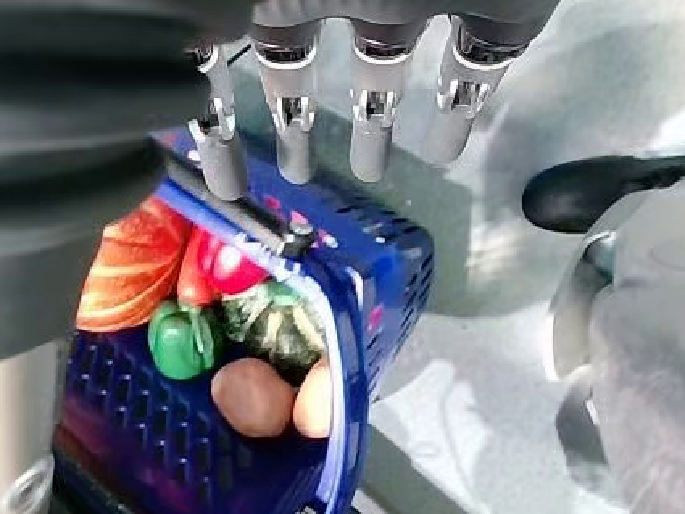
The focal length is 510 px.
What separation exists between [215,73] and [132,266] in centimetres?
39.2

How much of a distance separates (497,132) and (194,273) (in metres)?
0.366

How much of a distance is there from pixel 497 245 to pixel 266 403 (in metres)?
0.328

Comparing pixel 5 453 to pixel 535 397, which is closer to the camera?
pixel 5 453

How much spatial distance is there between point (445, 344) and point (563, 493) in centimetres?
24.4

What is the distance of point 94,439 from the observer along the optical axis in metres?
0.463

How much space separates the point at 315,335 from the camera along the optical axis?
526mm

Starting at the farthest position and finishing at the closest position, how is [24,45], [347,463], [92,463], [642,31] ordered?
[642,31] → [92,463] → [347,463] → [24,45]

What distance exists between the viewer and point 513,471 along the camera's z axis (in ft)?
2.250

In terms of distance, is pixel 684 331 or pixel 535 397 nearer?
pixel 684 331

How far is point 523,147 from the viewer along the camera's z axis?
589mm

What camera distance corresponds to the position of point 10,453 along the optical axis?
6.0 cm

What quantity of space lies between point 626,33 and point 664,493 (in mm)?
529

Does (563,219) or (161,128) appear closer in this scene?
(161,128)

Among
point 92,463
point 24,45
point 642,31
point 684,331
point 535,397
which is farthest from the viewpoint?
point 535,397

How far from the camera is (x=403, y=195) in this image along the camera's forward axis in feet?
2.157

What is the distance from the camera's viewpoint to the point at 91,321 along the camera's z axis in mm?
497

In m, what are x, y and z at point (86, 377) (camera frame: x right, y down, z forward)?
(-0.268, 0.126, 0.523)

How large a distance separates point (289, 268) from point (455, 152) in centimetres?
12.5

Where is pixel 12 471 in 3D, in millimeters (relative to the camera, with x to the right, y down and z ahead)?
(-41, 26, 61)

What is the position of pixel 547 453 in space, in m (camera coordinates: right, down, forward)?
(0.262, 0.254, 0.663)

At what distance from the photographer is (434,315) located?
2.239 feet

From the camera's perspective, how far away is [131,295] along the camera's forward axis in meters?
0.495
